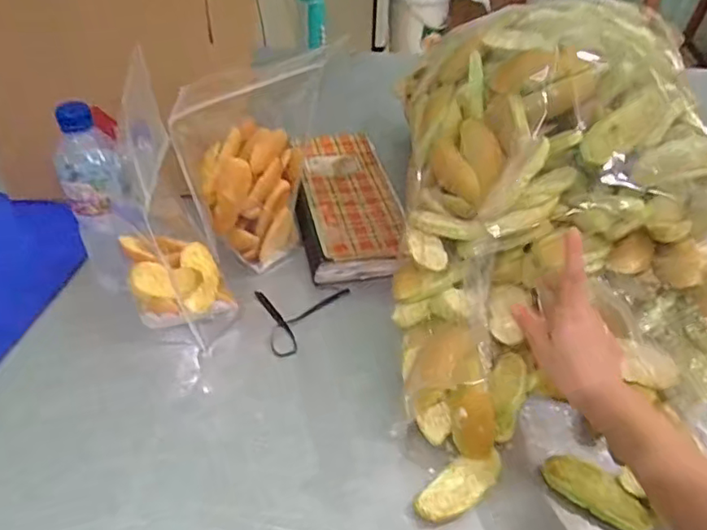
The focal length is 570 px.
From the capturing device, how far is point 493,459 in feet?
1.690

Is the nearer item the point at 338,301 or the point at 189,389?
the point at 189,389

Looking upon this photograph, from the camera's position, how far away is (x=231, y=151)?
0.617 metres

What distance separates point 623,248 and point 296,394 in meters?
0.361

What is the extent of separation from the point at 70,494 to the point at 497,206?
1.567 ft

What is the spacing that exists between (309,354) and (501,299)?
0.686 feet

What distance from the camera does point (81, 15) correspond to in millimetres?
786

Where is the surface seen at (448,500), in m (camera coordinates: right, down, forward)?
(0.081, 0.201, 0.486)

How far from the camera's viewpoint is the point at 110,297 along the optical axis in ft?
2.128

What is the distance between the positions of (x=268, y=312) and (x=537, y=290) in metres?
0.296

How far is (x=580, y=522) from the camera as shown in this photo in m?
0.482

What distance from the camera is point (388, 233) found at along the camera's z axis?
28.36 inches

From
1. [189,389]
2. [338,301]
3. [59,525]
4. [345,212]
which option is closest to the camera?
[59,525]

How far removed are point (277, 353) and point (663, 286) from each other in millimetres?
399

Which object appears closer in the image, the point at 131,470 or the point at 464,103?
the point at 131,470

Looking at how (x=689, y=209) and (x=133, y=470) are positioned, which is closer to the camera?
(x=133, y=470)

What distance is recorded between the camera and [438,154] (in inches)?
23.72

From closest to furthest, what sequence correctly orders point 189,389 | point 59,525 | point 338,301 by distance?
point 59,525
point 189,389
point 338,301

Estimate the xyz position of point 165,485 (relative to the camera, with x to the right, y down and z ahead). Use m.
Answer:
(-0.169, 0.199, 0.507)

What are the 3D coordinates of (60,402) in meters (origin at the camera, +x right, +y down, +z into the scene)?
(-0.294, 0.139, 0.564)

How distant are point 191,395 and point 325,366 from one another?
5.53 inches

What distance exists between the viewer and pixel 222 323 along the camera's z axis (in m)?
0.644

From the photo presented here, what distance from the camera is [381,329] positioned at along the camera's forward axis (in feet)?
2.049
